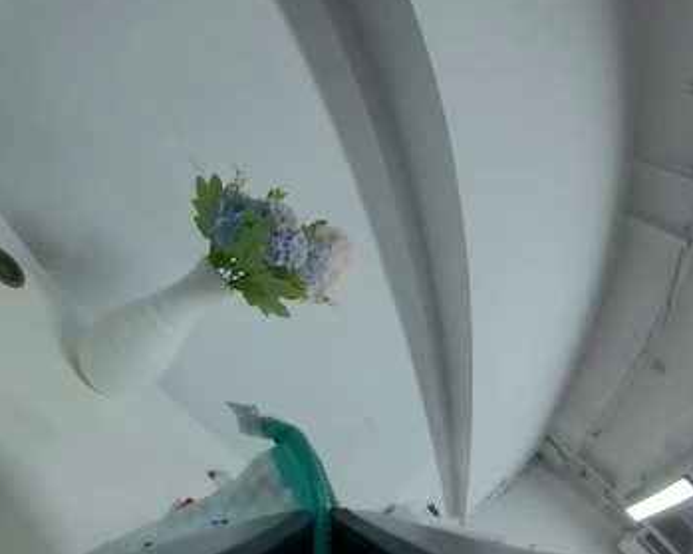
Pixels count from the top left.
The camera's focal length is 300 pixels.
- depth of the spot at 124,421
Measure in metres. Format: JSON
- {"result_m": 0.264}
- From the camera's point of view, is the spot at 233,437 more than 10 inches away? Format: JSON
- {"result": true}
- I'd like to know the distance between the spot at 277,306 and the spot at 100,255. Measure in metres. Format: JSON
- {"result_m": 0.360}
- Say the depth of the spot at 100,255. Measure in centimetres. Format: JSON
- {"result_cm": 44.4}
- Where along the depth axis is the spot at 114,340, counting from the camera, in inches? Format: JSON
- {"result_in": 10.4}
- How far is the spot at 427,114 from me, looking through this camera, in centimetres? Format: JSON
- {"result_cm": 60.9}
